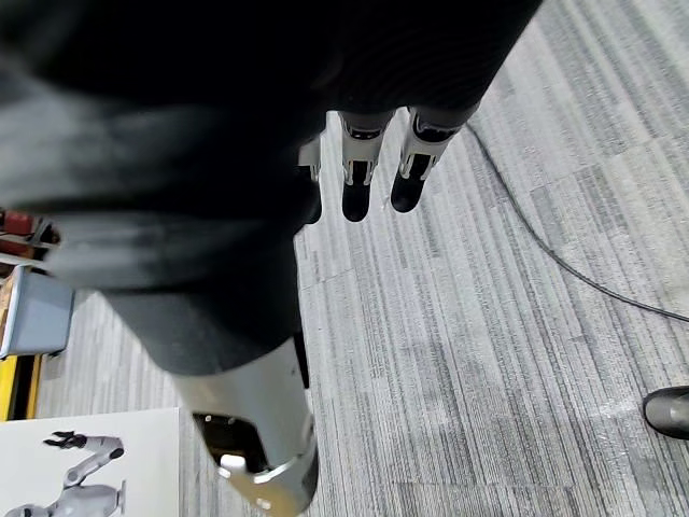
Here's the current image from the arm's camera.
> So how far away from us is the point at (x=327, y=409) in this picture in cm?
about 76.2cm
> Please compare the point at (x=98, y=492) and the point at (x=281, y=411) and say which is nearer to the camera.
the point at (x=281, y=411)
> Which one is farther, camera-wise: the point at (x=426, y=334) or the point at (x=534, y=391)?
the point at (x=426, y=334)
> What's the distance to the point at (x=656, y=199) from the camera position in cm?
about 50.7cm
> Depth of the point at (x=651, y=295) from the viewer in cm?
about 48.8cm
